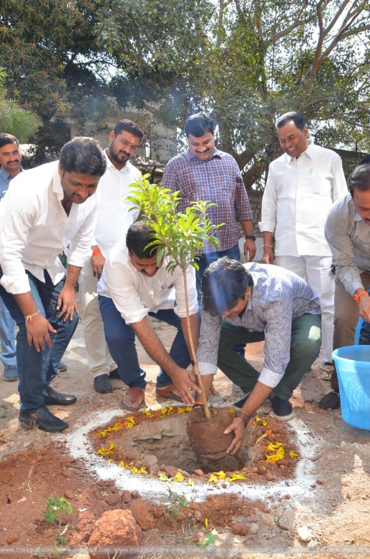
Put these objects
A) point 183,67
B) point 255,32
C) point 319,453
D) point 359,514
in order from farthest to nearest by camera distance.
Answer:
point 255,32 > point 183,67 > point 319,453 > point 359,514

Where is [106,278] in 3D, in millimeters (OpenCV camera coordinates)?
(-539, -5, 3240)

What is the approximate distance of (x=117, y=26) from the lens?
7.20 metres

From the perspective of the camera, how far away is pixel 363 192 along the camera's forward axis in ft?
9.16

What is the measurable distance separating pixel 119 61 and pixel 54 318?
646 cm

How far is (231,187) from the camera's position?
162 inches

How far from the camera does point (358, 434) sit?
3.05 meters

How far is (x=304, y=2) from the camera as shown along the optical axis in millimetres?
9766

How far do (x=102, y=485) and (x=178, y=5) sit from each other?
24.4 feet

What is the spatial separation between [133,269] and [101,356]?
102cm

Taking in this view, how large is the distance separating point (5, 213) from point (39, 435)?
1444 millimetres

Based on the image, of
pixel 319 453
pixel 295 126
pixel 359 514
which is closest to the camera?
pixel 359 514

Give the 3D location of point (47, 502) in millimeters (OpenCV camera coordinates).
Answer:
(-659, 1067, 2260)

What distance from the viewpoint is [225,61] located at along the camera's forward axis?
9.08 metres

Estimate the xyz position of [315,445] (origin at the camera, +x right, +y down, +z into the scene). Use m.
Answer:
(0.81, 1.03, 2.93)

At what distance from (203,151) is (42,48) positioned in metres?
4.82

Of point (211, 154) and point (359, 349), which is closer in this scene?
point (359, 349)

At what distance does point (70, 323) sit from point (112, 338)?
0.31m

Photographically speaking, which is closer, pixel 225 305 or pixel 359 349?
pixel 225 305

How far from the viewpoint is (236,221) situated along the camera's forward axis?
4.23m

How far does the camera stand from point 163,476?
103 inches

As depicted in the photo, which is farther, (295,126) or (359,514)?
(295,126)

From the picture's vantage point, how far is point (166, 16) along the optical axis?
7398mm
